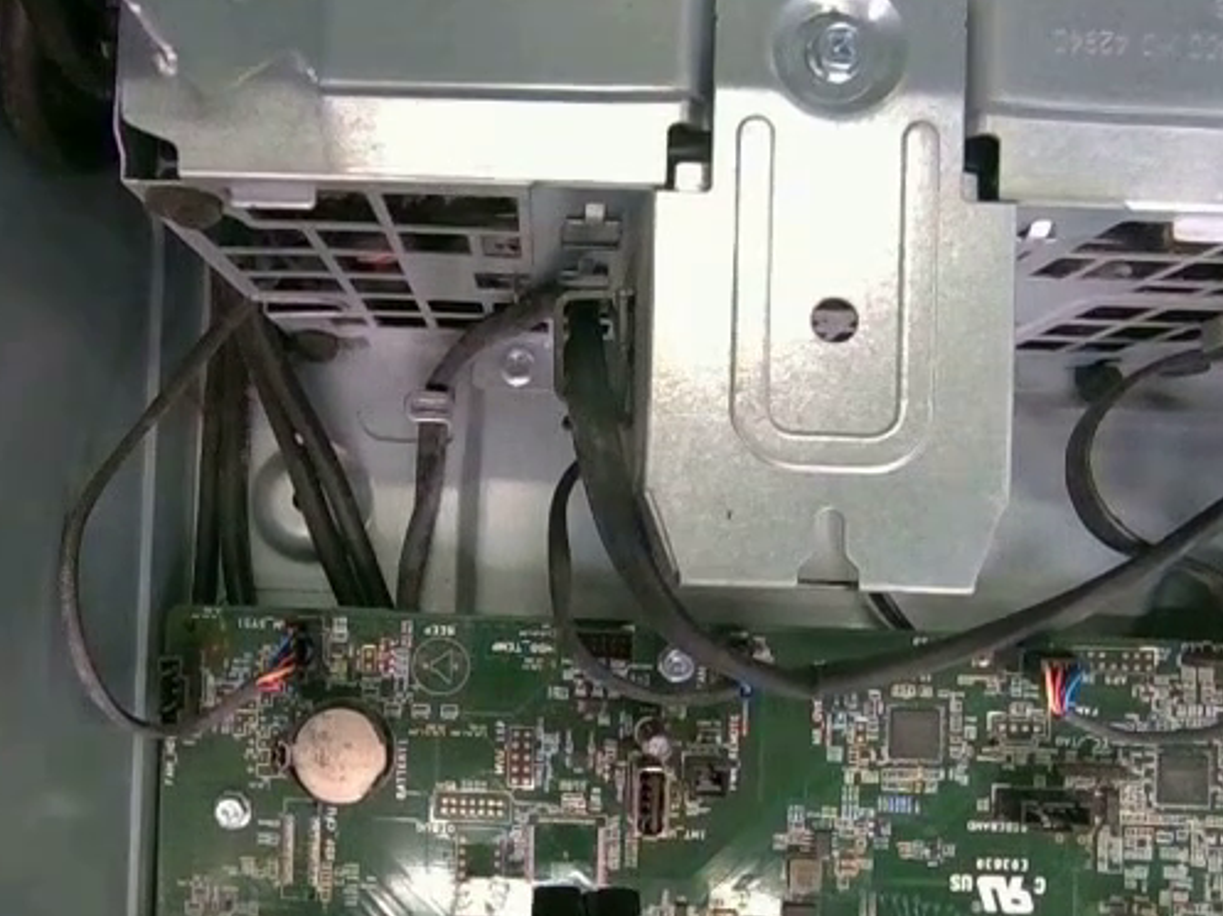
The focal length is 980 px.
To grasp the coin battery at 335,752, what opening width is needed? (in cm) about 2.1 centimeters
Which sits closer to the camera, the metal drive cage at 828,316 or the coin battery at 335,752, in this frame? the metal drive cage
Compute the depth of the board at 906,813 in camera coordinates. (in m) about 0.209 meters
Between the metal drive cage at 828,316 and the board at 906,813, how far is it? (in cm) about 12.5 centimeters
